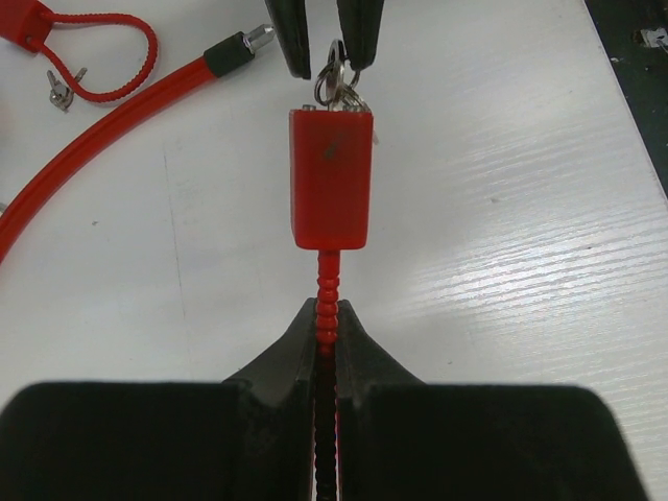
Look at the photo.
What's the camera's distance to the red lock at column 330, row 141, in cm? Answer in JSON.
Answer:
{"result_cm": 8.5}
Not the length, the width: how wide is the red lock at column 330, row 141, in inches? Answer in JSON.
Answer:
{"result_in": 0.7}
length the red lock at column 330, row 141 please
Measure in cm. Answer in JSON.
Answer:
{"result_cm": 2.9}
